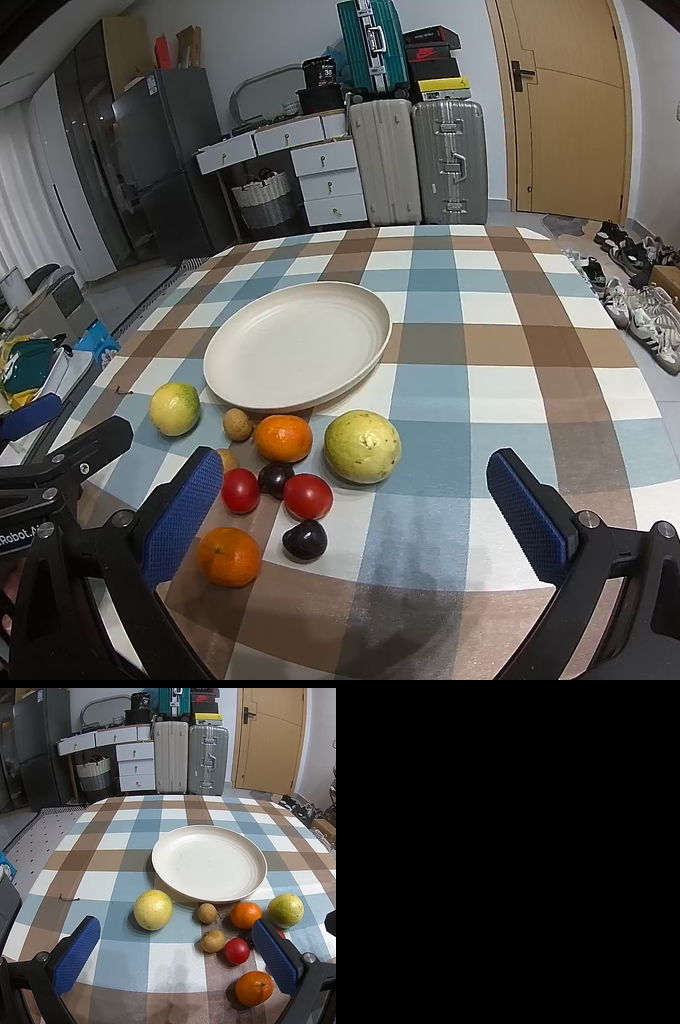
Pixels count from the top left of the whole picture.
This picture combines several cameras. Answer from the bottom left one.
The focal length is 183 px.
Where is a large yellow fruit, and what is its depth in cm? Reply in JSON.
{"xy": [153, 909], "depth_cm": 20.3}
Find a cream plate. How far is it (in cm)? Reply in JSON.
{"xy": [252, 872], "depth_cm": 30.4}
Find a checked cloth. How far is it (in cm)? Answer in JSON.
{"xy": [121, 872], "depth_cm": 31.1}
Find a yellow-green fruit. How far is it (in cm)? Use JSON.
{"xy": [285, 910], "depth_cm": 19.9}
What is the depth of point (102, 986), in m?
0.165
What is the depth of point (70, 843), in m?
0.382
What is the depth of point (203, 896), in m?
0.266
